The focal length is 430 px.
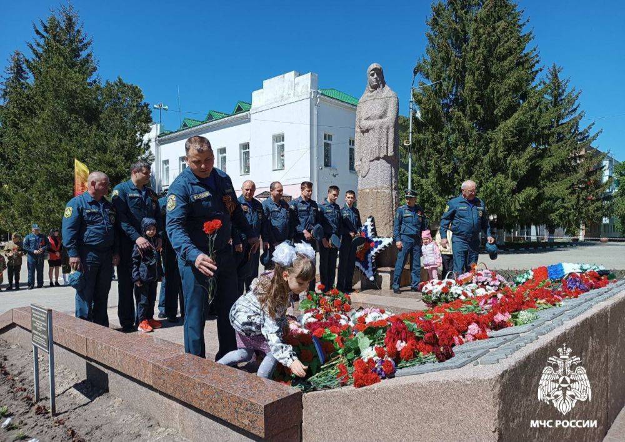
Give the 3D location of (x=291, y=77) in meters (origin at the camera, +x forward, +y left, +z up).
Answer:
(22.12, 1.07, 7.31)

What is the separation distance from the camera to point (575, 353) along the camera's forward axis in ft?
8.77

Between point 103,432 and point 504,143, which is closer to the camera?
point 103,432

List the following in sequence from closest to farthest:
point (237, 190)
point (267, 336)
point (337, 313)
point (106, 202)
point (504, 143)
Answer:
point (267, 336), point (337, 313), point (106, 202), point (504, 143), point (237, 190)

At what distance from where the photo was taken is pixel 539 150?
21.2 m

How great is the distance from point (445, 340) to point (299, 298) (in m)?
3.70

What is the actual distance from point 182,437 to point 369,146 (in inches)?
260

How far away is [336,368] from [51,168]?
19409 mm

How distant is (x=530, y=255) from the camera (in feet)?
62.8

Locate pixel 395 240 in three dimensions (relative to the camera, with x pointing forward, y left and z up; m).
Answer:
(7.00, -1.35, -0.31)

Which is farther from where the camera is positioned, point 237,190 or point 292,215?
point 237,190

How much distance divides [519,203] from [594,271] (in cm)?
1682

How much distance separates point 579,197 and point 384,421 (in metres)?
34.3

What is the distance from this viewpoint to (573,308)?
132 inches

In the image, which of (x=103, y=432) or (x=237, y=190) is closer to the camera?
(x=103, y=432)

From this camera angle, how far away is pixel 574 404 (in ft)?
8.36

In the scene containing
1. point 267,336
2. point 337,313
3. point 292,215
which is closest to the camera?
point 267,336

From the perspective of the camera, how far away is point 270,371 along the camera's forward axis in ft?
8.74

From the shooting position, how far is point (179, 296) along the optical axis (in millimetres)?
6449

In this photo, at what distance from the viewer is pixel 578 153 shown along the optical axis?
3188 centimetres

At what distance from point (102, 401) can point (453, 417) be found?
8.90 ft

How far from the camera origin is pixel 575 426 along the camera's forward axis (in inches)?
100

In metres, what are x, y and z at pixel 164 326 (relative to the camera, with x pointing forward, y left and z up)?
(4.86, 1.66, -1.18)
